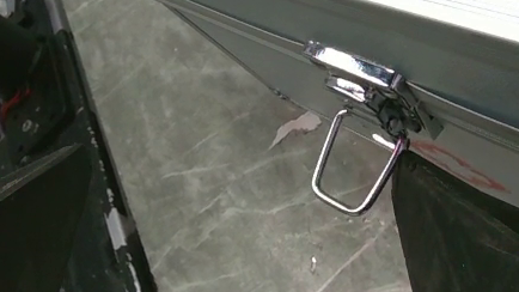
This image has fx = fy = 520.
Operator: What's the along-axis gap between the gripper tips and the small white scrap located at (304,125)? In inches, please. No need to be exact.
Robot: roughly 4 inches
